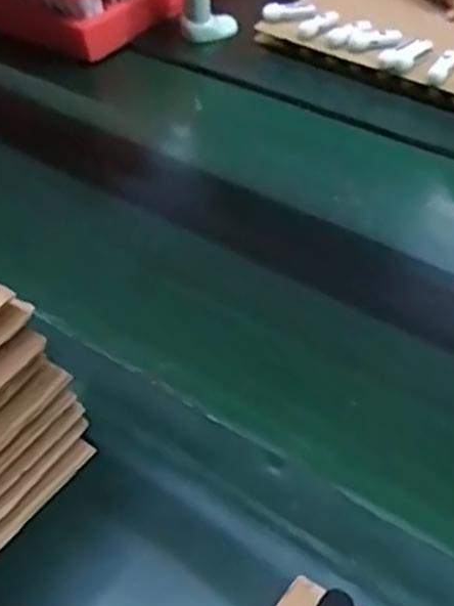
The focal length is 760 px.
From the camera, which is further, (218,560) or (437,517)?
(437,517)

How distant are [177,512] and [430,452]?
0.647ft

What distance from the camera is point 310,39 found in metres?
0.898

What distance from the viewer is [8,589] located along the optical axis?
477 mm

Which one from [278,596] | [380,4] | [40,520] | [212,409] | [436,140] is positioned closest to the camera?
[278,596]

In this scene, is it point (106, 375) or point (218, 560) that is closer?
point (218, 560)

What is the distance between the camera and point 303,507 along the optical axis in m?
0.493

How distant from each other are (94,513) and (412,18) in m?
0.732

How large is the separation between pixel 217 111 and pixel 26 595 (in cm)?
65.4

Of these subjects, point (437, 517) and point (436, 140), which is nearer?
point (437, 517)

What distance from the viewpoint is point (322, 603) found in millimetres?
431

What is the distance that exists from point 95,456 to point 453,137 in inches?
20.28

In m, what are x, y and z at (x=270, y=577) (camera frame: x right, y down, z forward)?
(0.027, 0.167, 0.458)

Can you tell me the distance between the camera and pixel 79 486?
0.522 m

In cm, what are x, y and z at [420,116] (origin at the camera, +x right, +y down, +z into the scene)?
(21.7, -20.8, 84.0)

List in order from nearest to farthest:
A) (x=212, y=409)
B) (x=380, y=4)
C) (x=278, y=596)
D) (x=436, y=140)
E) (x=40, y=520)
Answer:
(x=278, y=596), (x=40, y=520), (x=212, y=409), (x=436, y=140), (x=380, y=4)

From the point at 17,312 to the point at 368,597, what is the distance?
0.258m

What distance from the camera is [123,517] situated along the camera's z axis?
491mm

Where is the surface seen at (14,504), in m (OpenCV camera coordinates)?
(-0.136, 0.129, 0.498)

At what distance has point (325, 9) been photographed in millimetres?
930

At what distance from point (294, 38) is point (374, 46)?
10.3cm

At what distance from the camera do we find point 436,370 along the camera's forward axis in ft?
1.863

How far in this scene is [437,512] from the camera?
1.808 feet
